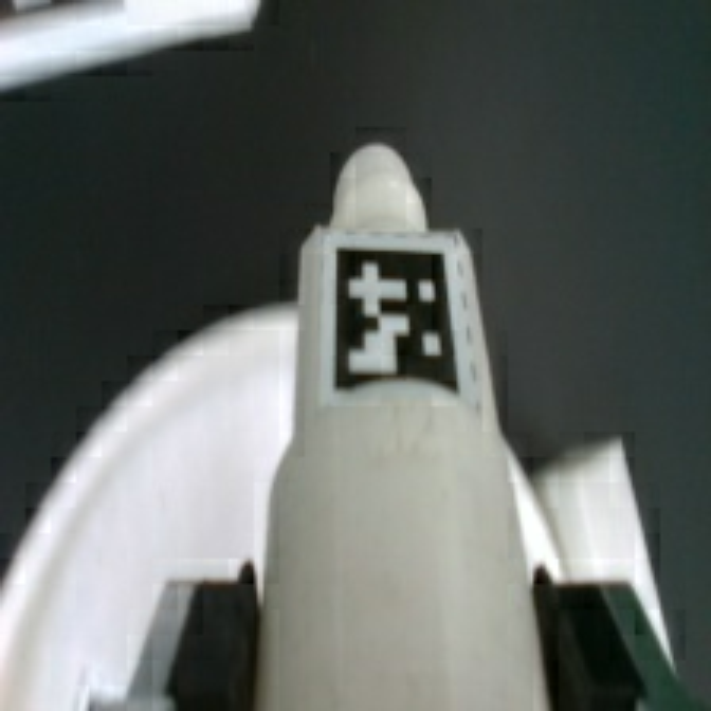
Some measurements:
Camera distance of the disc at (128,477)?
16 centimetres

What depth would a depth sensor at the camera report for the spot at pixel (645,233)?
23 centimetres

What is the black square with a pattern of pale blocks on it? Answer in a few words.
A fiducial marker tag

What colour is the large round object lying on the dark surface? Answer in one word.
White

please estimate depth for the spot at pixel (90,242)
17 centimetres

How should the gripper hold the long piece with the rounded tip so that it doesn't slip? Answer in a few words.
Firmly, by both sides

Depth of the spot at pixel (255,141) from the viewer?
19 centimetres

